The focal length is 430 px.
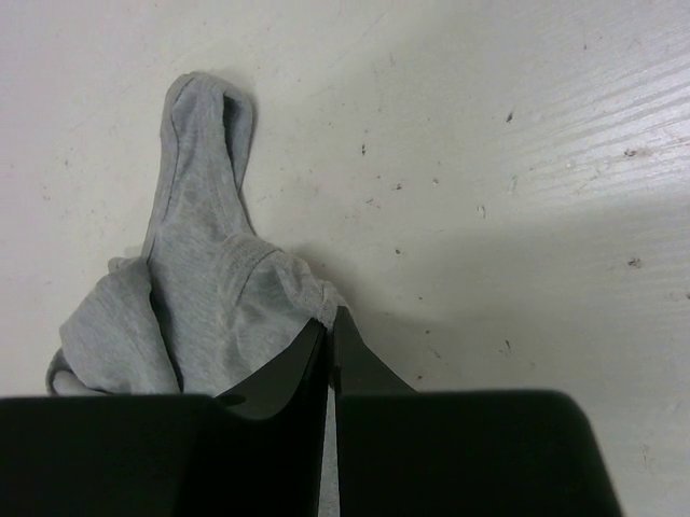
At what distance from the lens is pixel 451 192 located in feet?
0.466

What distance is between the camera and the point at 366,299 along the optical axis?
0.542 ft

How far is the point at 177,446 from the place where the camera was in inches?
1.24

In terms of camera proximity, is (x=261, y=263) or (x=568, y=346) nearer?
(x=568, y=346)

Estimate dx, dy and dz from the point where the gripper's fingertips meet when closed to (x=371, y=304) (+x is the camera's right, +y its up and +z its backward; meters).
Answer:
(0.014, 0.003, -0.015)

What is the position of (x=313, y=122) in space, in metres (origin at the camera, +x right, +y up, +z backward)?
(-0.013, 0.056, -0.170)

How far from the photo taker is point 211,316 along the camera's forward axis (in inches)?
7.99

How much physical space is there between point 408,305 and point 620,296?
0.218ft

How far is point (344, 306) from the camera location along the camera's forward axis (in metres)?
0.150

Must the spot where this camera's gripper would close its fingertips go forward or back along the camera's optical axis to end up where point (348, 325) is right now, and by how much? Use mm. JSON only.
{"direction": "back", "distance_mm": 24}

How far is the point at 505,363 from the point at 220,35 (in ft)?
0.604

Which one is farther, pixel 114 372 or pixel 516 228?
pixel 114 372

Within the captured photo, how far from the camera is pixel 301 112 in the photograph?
17.2 cm

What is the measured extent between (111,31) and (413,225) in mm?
217

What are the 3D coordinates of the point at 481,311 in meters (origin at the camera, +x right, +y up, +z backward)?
(0.045, -0.016, -0.141)

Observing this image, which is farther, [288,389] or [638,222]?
[638,222]

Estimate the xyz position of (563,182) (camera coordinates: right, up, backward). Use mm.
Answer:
(63, 23, -123)

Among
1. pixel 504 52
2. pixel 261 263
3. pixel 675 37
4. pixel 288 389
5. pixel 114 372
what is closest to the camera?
pixel 288 389

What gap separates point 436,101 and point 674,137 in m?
0.068

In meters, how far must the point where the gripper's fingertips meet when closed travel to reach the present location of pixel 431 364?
0.040

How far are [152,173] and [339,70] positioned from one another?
5.06 inches

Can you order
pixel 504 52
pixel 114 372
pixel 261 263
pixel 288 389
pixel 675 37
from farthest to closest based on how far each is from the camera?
pixel 114 372, pixel 261 263, pixel 504 52, pixel 675 37, pixel 288 389

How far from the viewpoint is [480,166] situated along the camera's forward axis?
136mm

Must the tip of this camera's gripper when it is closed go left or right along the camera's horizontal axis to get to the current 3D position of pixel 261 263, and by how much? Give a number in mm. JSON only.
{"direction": "left", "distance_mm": 28}

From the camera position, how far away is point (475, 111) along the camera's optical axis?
0.135m

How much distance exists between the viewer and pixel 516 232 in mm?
132

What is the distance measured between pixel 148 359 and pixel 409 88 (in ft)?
0.588
